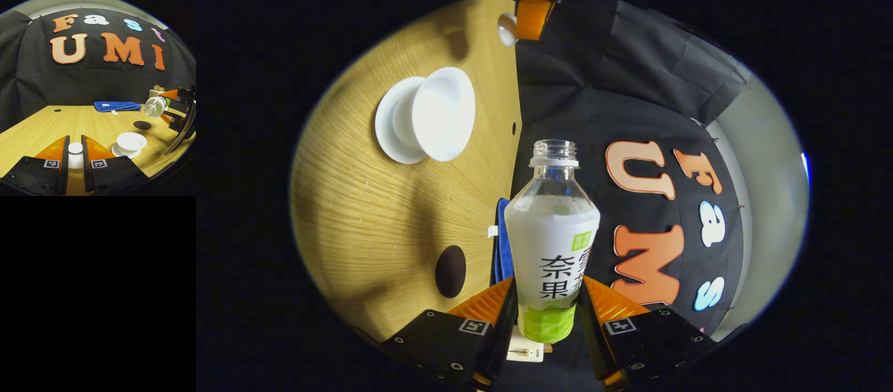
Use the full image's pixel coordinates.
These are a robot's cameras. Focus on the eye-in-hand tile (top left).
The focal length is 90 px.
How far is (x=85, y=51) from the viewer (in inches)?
21.26

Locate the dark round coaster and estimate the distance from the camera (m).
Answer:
(142, 125), 0.375 m

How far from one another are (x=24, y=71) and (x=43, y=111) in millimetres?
411

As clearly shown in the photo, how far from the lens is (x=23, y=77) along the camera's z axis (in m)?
0.484

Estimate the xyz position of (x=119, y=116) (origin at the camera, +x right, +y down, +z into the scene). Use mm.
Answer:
(138, 123, 518)

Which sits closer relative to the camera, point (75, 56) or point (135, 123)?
point (135, 123)

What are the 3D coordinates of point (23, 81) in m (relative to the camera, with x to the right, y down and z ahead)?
(-0.578, -0.160, 0.490)

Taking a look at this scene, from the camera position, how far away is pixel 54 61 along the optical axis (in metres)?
0.533

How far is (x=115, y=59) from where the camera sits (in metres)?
0.581

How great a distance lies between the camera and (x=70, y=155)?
0.084 meters

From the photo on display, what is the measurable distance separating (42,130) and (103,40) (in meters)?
0.748

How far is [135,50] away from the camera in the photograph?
0.557 meters

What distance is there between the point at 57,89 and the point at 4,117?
1.587 ft

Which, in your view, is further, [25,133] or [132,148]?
[25,133]

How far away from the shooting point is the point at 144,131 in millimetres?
323

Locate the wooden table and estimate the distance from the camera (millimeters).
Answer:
(41, 130), 277 millimeters

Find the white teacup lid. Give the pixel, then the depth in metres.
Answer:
(75, 150), 0.094 metres

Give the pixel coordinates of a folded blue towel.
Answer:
(117, 106)

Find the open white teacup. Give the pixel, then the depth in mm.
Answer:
(131, 142), 200 mm

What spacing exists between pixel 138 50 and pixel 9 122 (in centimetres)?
118.7

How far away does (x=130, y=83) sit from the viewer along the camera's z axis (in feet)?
2.143

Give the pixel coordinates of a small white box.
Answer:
[155,93]

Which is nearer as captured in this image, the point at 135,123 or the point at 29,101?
the point at 135,123
